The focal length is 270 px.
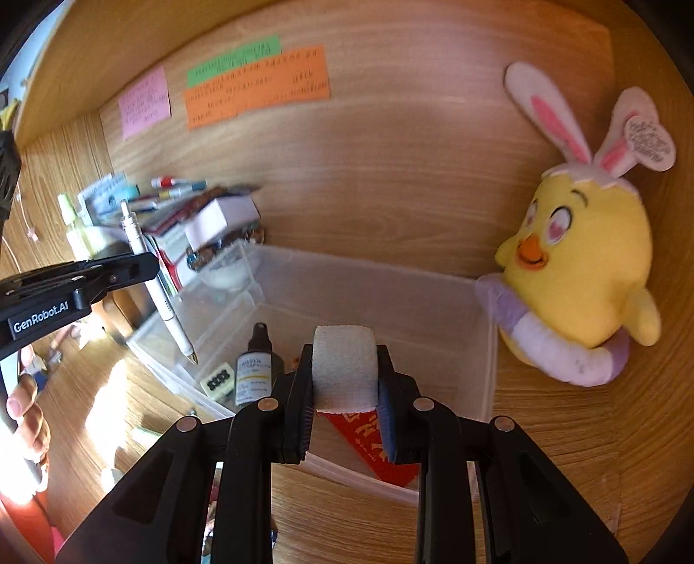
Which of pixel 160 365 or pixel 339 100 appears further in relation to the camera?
pixel 339 100

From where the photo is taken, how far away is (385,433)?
72mm

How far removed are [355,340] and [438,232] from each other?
0.230 metres

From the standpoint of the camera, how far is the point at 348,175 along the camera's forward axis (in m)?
0.280

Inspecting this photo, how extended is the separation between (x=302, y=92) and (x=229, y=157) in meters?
0.134

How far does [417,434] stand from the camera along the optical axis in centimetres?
6.6

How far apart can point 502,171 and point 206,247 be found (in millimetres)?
353

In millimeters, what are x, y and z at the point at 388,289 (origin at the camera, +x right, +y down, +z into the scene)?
(40, 1, 232)

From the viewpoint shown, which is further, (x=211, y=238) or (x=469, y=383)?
(x=211, y=238)

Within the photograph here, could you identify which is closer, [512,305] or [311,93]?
[512,305]

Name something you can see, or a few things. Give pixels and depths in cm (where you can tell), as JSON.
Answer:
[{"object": "bin", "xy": [382, 295], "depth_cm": 23.9}, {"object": "white bandage roll", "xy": [344, 368], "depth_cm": 9.6}, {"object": "yellow bunny-eared chick plush", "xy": [577, 269]}, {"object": "small dark dropper bottle", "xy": [258, 368], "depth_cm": 18.6}]

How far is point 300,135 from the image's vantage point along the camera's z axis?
26.3cm

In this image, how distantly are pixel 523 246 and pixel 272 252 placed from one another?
231 millimetres

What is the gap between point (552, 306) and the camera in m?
0.142

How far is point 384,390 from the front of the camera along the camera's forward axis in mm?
84

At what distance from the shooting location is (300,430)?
68 mm

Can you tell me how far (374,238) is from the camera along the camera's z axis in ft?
1.047

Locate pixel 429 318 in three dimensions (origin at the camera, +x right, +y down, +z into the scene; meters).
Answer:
(0.079, 0.027, 0.233)
